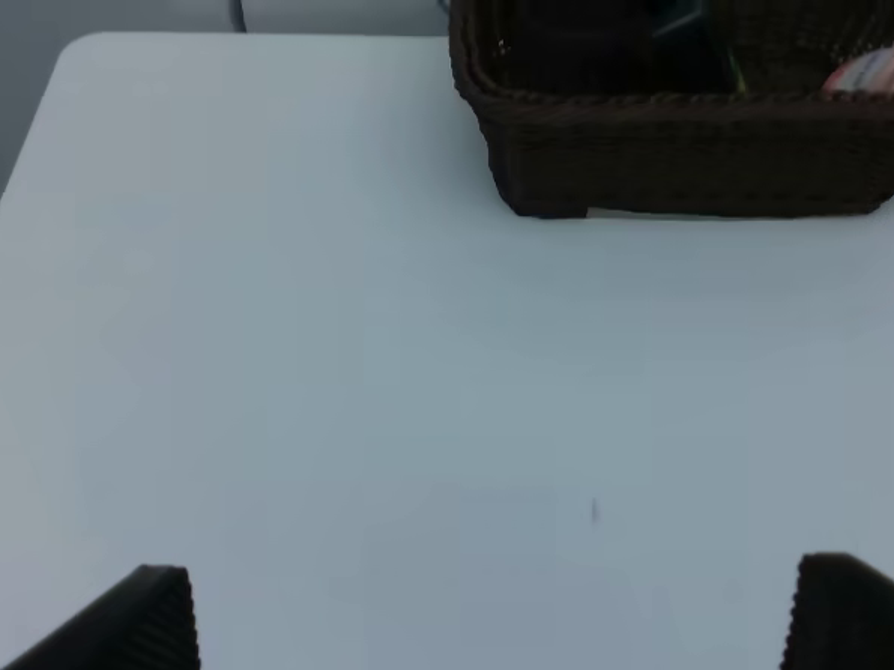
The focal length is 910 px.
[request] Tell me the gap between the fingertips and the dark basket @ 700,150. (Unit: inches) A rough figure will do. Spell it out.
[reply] sixteen inches
